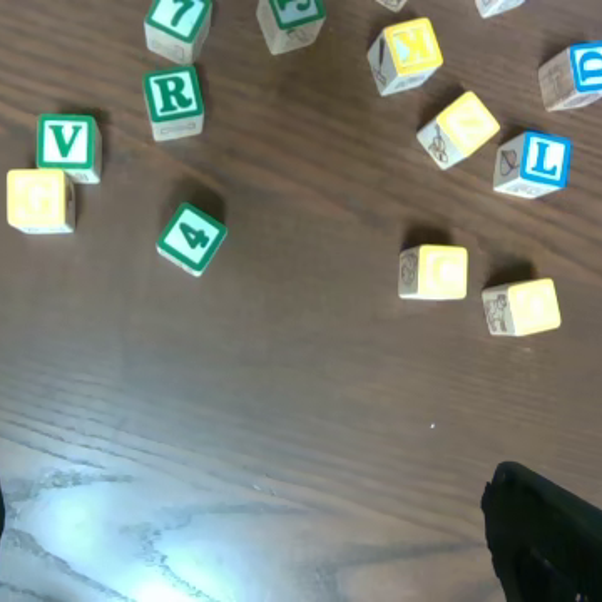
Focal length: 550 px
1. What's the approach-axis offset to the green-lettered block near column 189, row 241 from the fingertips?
about 213 mm
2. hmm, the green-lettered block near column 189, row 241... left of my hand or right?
left
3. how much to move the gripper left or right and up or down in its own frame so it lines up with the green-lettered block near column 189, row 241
27 mm left, then 30 mm down
